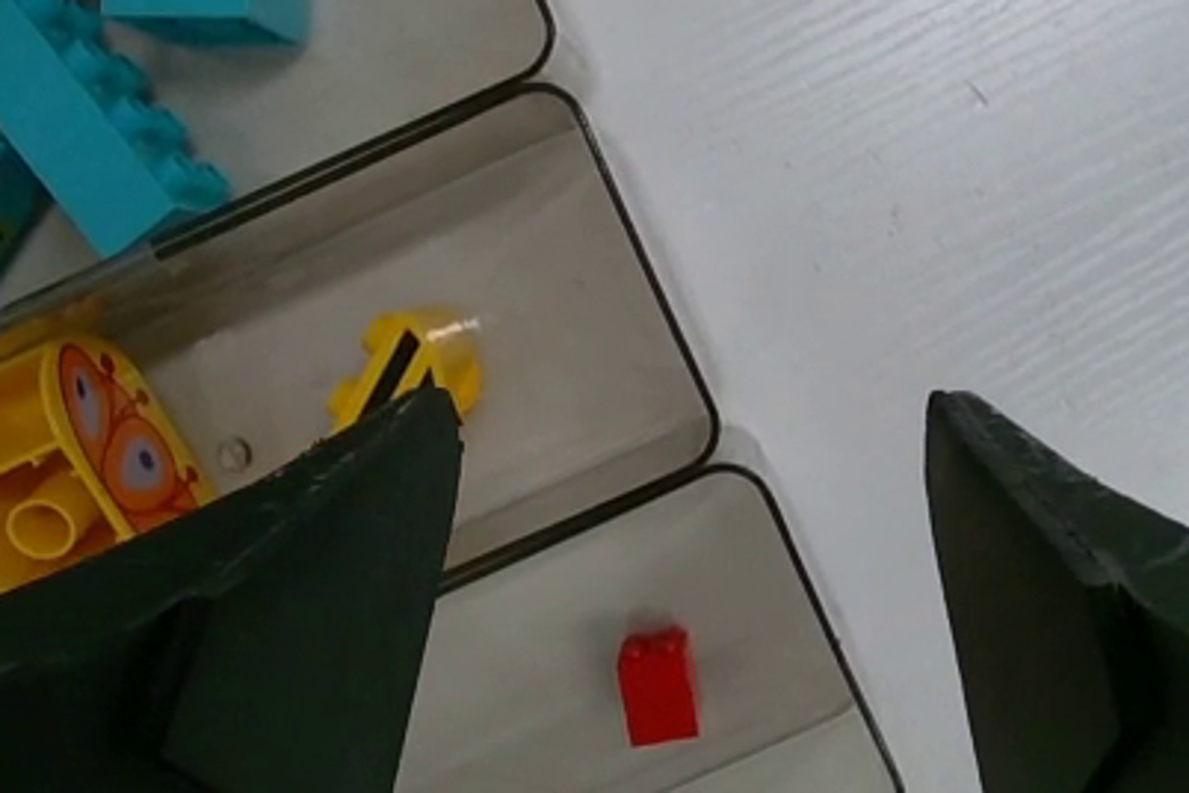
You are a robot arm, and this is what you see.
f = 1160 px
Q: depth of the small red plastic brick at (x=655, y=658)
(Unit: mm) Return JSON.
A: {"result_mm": 259}
